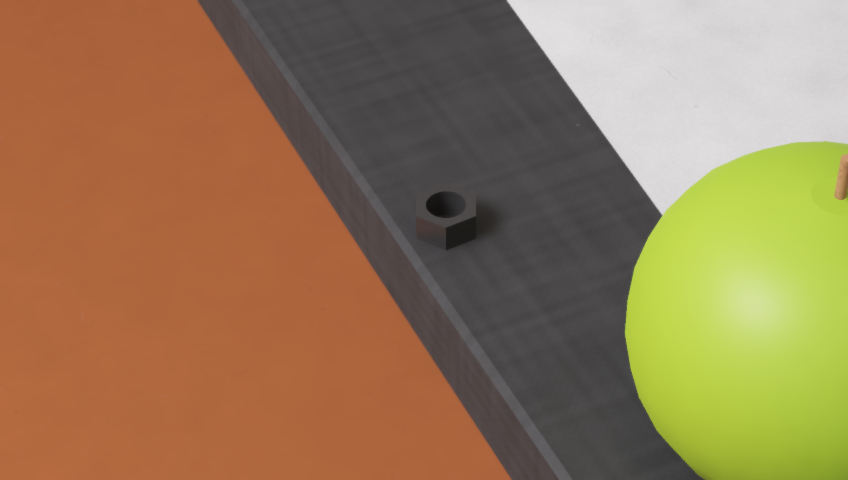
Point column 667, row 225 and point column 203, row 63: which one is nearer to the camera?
point column 667, row 225
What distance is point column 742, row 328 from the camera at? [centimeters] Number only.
35.4
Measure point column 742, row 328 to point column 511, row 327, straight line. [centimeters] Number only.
10.1
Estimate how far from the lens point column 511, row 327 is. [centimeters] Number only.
44.6
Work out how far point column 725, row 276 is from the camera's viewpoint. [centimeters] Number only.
35.9
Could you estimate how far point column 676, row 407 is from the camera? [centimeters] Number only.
37.0
